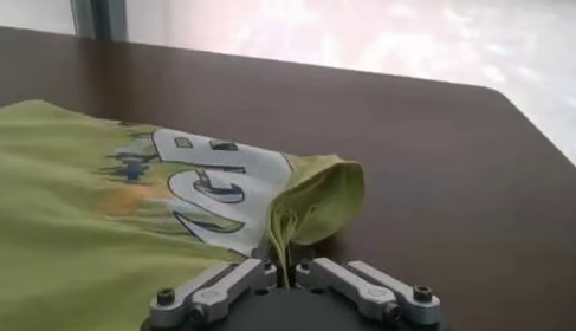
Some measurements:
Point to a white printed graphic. (x=207, y=183)
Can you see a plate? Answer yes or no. no
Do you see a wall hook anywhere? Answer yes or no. no
